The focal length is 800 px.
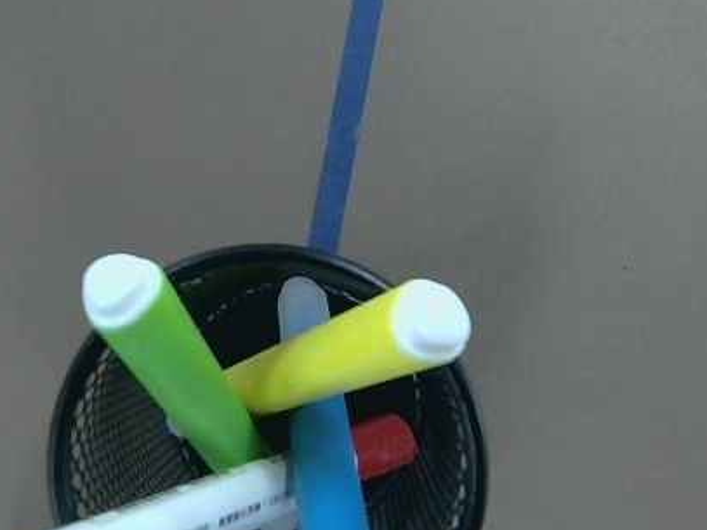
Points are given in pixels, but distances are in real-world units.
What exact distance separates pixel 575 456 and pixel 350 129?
125mm

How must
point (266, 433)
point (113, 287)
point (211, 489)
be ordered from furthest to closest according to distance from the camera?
point (266, 433), point (211, 489), point (113, 287)

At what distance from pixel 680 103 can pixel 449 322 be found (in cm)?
15.8

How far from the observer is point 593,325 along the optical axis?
0.853 ft

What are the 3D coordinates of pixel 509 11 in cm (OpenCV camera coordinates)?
(5.1, -8.3, 26.3)

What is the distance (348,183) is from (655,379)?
4.49 inches

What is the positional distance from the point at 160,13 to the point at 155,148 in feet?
0.151

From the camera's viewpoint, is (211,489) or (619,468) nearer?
(211,489)

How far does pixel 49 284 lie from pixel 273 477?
11.4 centimetres

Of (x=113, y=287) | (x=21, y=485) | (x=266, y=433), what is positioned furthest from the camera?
(x=21, y=485)

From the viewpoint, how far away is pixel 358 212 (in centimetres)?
26.1

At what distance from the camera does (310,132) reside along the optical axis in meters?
0.262

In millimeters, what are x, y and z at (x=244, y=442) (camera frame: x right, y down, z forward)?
(-26, 42, 191)

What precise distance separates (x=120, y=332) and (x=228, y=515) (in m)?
0.056

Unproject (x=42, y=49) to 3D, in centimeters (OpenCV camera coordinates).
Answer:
(-10.5, -7.3, 26.2)

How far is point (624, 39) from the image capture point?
10.37 inches

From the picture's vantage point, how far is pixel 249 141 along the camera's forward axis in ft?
0.857

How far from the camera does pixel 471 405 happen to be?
16.6 centimetres

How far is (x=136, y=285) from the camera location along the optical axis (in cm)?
14.2

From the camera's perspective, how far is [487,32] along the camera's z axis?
0.863 ft

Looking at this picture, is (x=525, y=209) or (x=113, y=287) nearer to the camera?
(x=113, y=287)

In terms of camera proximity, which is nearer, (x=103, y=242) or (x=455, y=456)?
(x=455, y=456)

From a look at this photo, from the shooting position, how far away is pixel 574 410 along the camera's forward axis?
0.850ft
